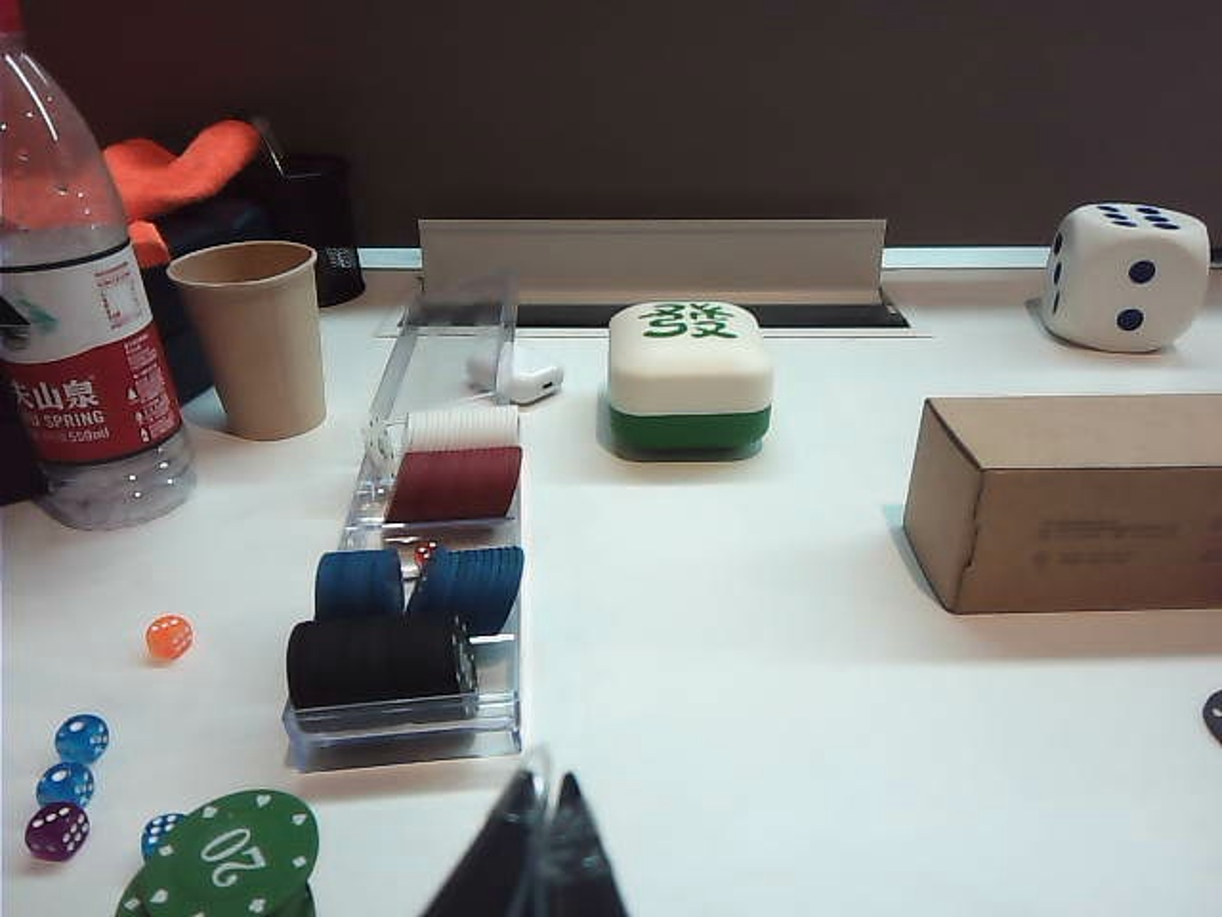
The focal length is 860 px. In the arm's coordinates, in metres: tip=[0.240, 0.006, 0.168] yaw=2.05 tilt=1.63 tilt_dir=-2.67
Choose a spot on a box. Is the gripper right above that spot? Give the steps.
Box: pixel (1075, 501)
Going straight down, the gripper lands: below the image
Offset right in the image ≈ 0.173 m
Offset up in the image ≈ 0.221 m
Image right, in the arm's axes = (cos(yaw), sin(yaw)) = (cos(2.05), sin(2.05)) = (-0.461, 0.887)
Image up, in the arm's axes = (-sin(yaw), cos(yaw)) = (-0.887, -0.461)
Move = offset right × image right + offset up × image up = 0.173 × (-0.461, 0.887) + 0.221 × (-0.887, -0.461) = (-0.276, 0.052) m
Target = tip + move = (0.240, 0.006) + (-0.276, 0.052) = (-0.036, 0.058) m
Distance to move = √((-0.276)² + 0.052²) = 0.281 m
Lined up (within 0.02 m)? 0.281 ≥ 0.02, so no
